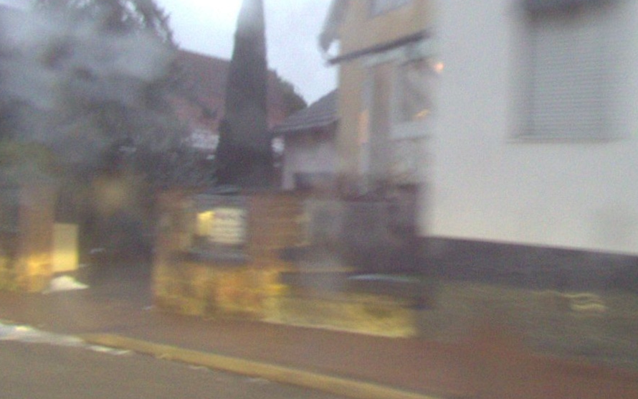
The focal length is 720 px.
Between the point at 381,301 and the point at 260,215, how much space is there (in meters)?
2.12

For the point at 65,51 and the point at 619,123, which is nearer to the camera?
the point at 619,123

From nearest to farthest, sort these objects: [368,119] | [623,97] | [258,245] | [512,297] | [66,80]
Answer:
[623,97] → [512,297] → [258,245] → [368,119] → [66,80]

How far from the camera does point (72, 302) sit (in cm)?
1156

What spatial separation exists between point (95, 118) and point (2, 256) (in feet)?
22.3

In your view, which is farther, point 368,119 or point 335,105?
point 335,105

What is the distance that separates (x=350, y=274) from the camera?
29.1 ft

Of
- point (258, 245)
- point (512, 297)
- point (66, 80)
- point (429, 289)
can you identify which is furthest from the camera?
point (66, 80)

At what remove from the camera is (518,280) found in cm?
645

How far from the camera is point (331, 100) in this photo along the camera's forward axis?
20.3 m

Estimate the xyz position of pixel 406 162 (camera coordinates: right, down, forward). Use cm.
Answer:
(146, -59, 1160)

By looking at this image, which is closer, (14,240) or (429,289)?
(429,289)

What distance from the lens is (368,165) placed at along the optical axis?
49.9 feet

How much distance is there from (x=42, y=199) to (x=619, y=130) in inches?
371

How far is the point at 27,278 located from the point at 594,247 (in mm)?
9370

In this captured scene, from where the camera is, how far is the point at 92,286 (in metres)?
13.0

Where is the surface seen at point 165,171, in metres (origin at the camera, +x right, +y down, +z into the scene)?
(-4.02, -0.72, 19.28)

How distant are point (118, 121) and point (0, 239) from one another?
23.7ft

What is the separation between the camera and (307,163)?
62.5 feet

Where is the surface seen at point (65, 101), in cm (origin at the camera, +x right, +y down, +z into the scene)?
(-632, -240, 1848)

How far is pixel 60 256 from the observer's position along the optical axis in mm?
12906

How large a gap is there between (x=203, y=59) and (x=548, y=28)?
30.0 meters

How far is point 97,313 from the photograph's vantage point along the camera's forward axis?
1028 cm
